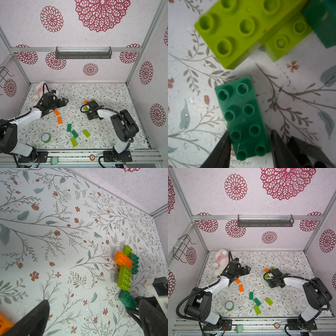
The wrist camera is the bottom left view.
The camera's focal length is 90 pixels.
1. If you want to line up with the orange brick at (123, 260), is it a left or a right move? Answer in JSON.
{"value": "right"}
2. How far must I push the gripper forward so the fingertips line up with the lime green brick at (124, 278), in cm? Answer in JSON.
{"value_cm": 15.6}
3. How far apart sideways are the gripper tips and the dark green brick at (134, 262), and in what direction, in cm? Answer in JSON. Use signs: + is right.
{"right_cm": 13.9}
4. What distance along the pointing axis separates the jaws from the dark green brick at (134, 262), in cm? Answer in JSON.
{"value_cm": 21.6}
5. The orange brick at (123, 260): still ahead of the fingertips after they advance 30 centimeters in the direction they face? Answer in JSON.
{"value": false}
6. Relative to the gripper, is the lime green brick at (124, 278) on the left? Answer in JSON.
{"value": false}
